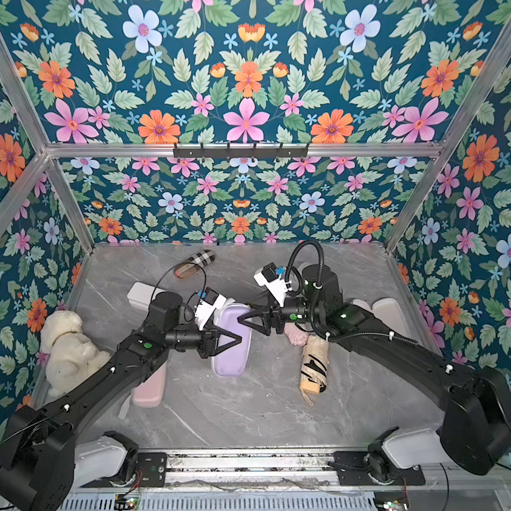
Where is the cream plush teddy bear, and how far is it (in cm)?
(73, 359), 82.7 cm
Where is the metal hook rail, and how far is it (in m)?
(201, 153), 0.936 m
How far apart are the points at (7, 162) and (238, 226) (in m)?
0.74
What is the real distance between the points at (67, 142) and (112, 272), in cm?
44.1
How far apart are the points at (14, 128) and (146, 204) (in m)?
0.42
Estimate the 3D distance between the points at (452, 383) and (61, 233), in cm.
113.1
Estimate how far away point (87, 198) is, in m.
1.11
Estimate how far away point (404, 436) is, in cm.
60.0
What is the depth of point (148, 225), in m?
1.20
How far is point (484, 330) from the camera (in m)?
0.84
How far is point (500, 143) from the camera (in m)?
0.78
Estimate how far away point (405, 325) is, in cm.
95.7
